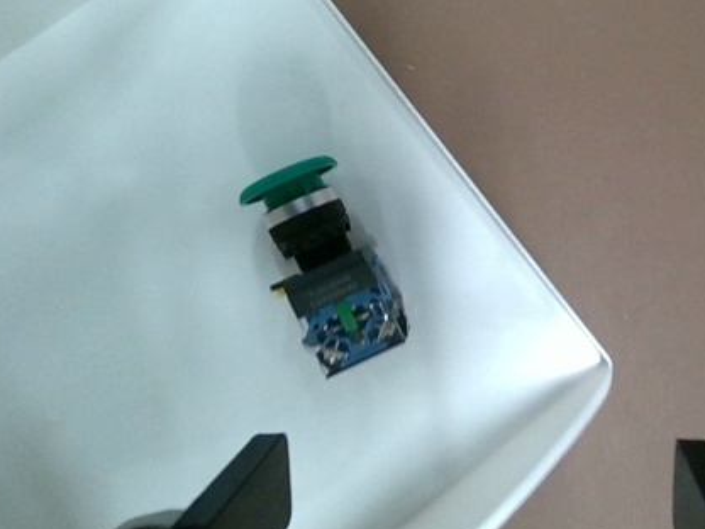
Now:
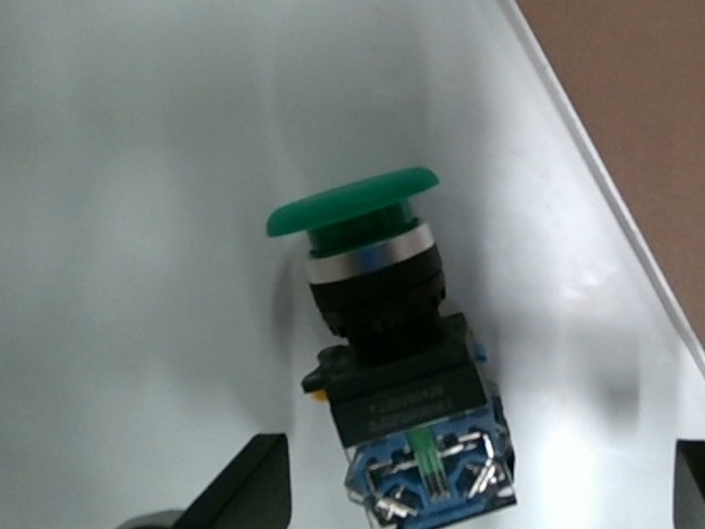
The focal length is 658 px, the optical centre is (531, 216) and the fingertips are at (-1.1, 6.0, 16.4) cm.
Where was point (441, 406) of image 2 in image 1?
[350, 287]
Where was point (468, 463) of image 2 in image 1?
[373, 323]
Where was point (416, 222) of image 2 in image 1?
[324, 186]
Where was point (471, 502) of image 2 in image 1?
[378, 344]
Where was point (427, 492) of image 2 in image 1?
[351, 342]
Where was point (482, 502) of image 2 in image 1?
[385, 343]
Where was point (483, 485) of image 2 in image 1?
[384, 335]
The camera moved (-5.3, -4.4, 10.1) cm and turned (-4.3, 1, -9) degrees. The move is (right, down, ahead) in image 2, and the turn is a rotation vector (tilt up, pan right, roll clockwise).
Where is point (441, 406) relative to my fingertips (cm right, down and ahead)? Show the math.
Match in image 1: (350, 287)
Lens distortion: small
Corrected for the turn = (350, 287) rotated by (4.3, -1, 9) degrees = (333, 208)
Disparity in y = 208 − 406 = -198 px
Pixels from centre = 208 − 216 = -8 px
Depth = (focal length × move down − pixels from centre × move ahead) / disparity = (658 × (-4.4) − (-8) × 10.1) / (-198) = (-2895.2 − (-80.8)) / (-198) = -2814.4 / (-198) = 14.2 cm
Right of the camera = (x − centre x) × depth / focal length = (441 − 531) × 14.2 / 658 = -1.9 cm
Down from the camera = (y − centre y) × depth / focal length = (406 − 216) × 14.2 / 658 = 4.1 cm
Offset = (right, down, depth) − fingertips = (-1.9, 4.1, 14.2) − (-1.1, 6.0, 16.4) = (-0.8, -1.9, -2.2) cm
Between the fingers? no
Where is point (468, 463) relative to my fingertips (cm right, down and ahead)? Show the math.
Match in image 1: (373, 323)
Lens distortion: small
Corrected for the turn = (373, 323) rotated by (4.3, -1, 9) degrees = (351, 247)
Disparity in y = 247 − 463 = -216 px
Pixels from centre = 247 − 216 = 31 px
Depth = (focal length × move down − pixels from centre × move ahead) / disparity = (658 × (-4.4) − 31 × 10.1) / (-216) = (-2895.2 − 313.1) / (-216) = -3208.3 / (-216) = 14.9 cm
Right of the camera = (x − centre x) × depth / focal length = (468 − 531) × 14.9 / 658 = -1.4 cm
Down from the camera = (y − centre y) × depth / focal length = (463 − 216) × 14.9 / 658 = 5.6 cm
Offset = (right, down, depth) − fingertips = (-1.4, 5.6, 14.9) − (-1.1, 6.0, 16.4) = (-0.3, -0.4, -1.5) cm
Between the fingers? yes
